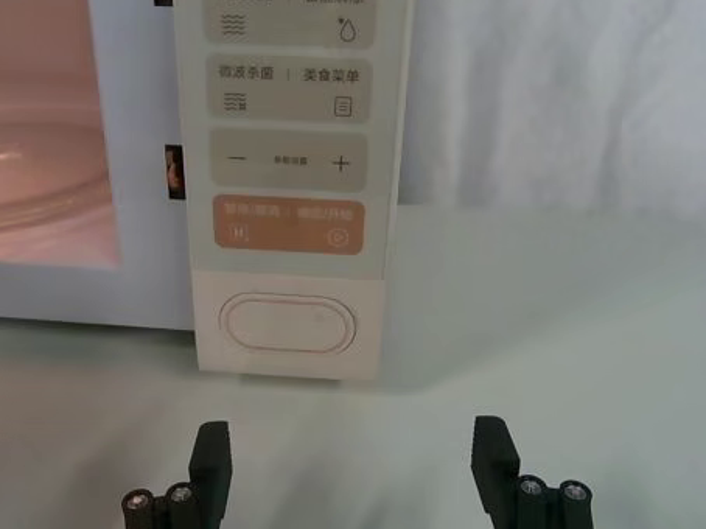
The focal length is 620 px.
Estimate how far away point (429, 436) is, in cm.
26.4
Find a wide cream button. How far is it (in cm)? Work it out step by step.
Pixel: (294, 322)
Edges: (219, 321), (355, 326)
Size in pixels = sqrt((355 - 219)^2 + (326 - 321)^2) = 136 px
Actual size: about 5.7 cm
Distance = focal length * actual size / size in pixels = 620 * 5.7 / 136 = 26.0 cm
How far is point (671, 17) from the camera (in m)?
0.494
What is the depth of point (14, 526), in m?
0.214
